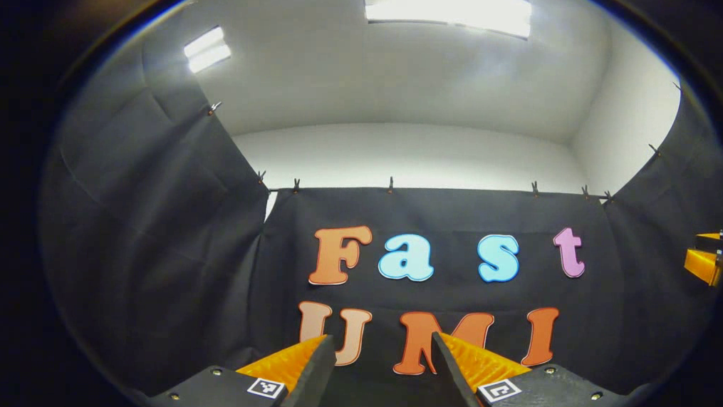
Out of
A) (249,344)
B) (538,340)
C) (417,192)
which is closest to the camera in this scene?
(538,340)

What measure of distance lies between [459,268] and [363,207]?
565mm

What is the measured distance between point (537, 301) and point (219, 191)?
1.468 metres

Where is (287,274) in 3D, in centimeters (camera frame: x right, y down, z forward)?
(-36.7, 38.3, 100.3)

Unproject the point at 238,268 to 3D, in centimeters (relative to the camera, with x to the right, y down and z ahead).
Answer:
(-58.1, 32.6, 90.3)

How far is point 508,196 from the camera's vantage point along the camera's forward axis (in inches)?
37.07

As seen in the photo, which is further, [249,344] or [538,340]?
[249,344]

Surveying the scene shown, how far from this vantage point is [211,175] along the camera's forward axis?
830 millimetres

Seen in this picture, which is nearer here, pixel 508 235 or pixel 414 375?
pixel 414 375

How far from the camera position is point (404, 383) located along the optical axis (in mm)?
572

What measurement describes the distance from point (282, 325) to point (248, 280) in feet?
0.919

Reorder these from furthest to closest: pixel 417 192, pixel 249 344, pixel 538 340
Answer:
pixel 417 192 → pixel 249 344 → pixel 538 340

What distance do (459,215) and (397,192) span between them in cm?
33.9

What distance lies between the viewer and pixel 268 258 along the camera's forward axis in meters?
1.030

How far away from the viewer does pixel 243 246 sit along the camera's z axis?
0.972 m

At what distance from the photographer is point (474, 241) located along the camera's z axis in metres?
0.855

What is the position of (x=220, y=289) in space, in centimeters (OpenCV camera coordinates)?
(-61.7, 39.6, 76.0)

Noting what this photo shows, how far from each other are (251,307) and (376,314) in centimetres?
56.6

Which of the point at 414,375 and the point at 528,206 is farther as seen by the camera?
the point at 528,206

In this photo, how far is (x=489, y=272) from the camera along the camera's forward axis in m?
0.755

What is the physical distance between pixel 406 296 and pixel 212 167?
1.029 metres

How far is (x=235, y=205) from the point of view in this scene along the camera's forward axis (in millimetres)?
1013

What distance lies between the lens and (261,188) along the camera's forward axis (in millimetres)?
1255
